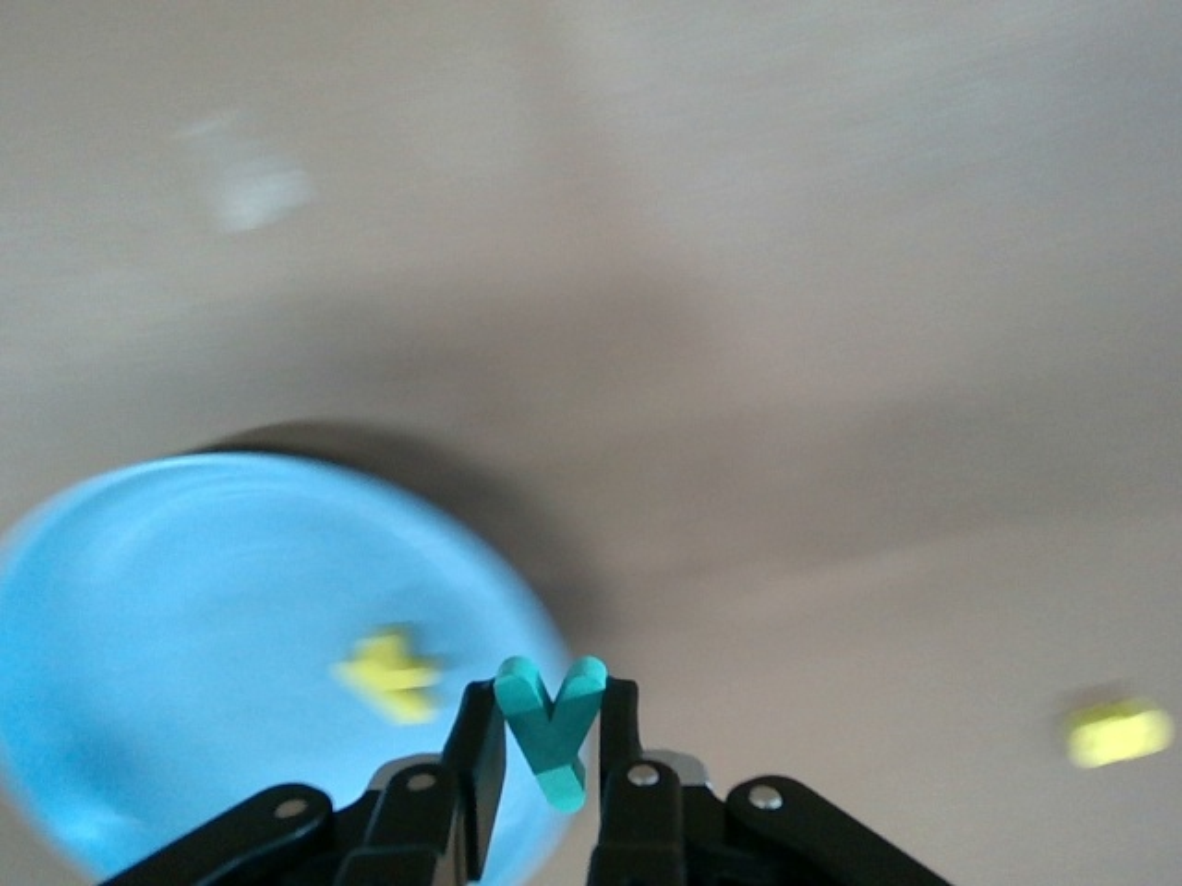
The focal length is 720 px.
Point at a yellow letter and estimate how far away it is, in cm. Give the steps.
Location: (388, 672)
Edges: (361, 641), (432, 713)
Span in the image = sqrt((432 - 361)**2 + (713 - 641)**2) = 101 px
Actual span ~ 3.6 cm
Distance = focal length * actual span / span in the image = 720 * 3.6 / 101 = 25.7 cm
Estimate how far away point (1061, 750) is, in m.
0.255
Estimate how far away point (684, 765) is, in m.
0.172
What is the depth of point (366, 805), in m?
0.121
